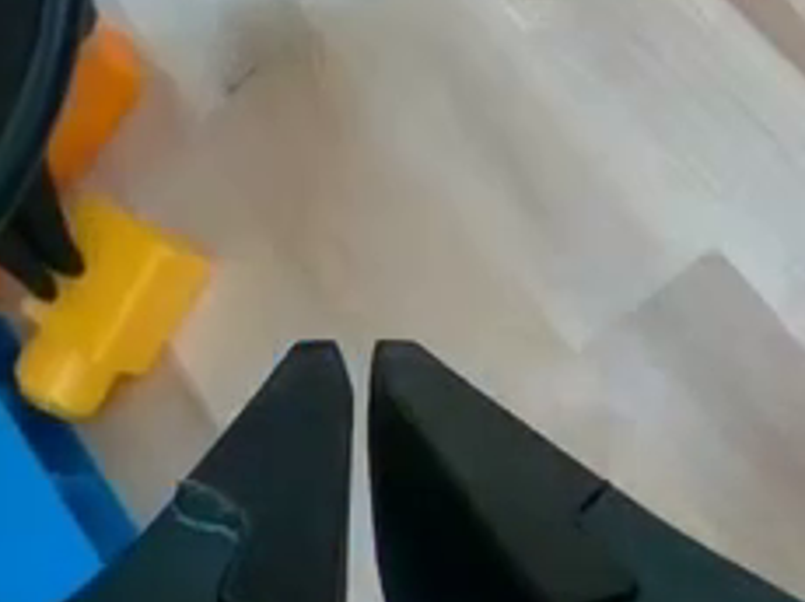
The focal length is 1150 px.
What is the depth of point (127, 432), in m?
0.334
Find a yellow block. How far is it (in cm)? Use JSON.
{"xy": [113, 316], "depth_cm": 31.2}
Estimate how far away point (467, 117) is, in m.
0.314
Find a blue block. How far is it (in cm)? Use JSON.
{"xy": [12, 523], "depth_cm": 30.9}
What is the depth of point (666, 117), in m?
0.293
